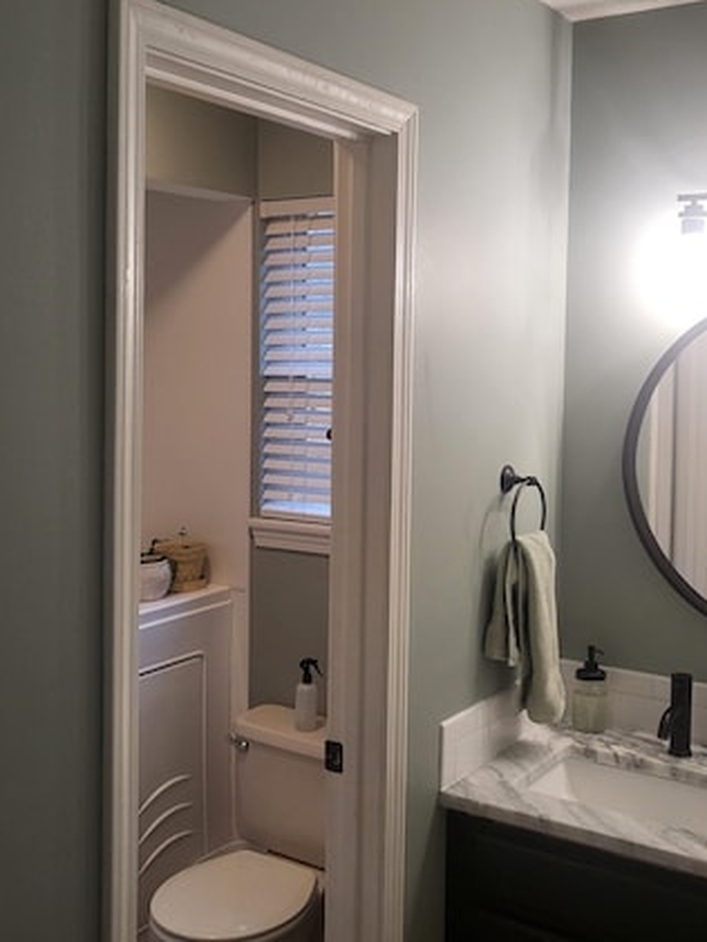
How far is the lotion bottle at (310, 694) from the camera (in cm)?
295.3
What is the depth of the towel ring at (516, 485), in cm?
237.3
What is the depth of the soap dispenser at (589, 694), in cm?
247.7
